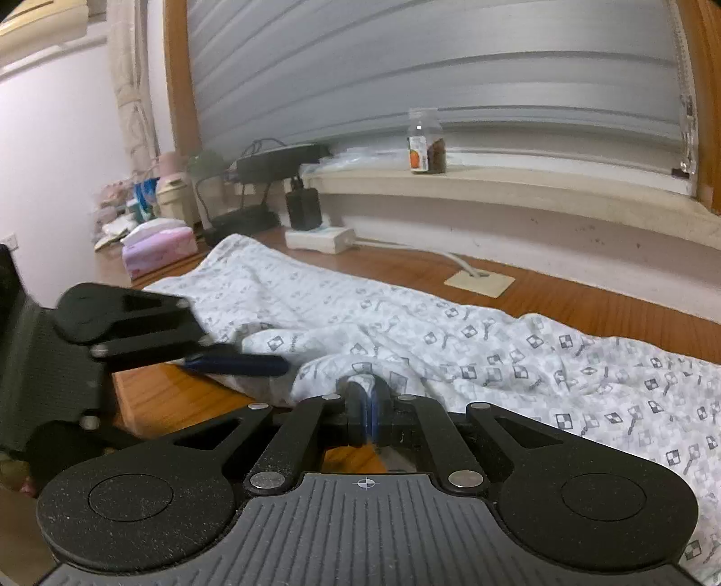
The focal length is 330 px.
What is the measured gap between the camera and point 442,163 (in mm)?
407

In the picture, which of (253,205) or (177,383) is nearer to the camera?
(177,383)

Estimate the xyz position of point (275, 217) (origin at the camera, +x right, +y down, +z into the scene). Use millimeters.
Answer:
(-210, -185, 734)

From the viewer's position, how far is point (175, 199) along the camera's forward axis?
30.35 inches

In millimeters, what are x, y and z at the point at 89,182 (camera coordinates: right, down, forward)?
(-1400, -584, 1175)

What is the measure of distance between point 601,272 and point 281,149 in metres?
0.57

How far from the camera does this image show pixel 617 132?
0.28 metres

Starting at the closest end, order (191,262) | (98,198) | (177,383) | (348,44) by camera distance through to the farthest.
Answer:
(177,383) < (348,44) < (191,262) < (98,198)

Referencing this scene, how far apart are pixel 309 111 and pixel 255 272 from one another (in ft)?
1.36

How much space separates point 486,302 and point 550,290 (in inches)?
3.19

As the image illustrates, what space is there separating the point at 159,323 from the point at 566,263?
1.314ft

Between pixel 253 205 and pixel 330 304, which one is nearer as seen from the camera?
pixel 330 304

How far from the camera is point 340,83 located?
0.54 m

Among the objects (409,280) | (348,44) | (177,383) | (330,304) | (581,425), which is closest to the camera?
(581,425)

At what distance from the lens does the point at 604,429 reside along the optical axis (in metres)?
0.16

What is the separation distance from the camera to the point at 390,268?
1.426 ft

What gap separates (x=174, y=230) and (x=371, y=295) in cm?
49.9

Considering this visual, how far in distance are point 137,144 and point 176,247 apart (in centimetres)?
109.8

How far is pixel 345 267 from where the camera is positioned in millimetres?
459

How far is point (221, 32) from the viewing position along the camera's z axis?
712 mm

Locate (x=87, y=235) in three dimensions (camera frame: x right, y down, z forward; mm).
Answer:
(-1427, -322, 1240)

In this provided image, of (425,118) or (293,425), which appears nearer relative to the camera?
(293,425)

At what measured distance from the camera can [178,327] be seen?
0.550 feet
